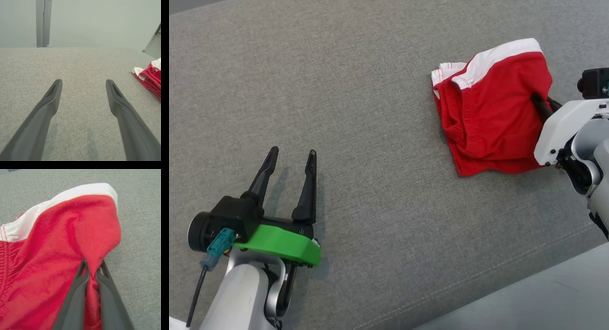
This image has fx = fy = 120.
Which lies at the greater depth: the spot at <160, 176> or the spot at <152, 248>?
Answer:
The spot at <160, 176>
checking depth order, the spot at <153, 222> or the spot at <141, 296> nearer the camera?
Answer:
The spot at <141, 296>
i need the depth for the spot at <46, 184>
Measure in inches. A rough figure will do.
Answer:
Approx. 10 in
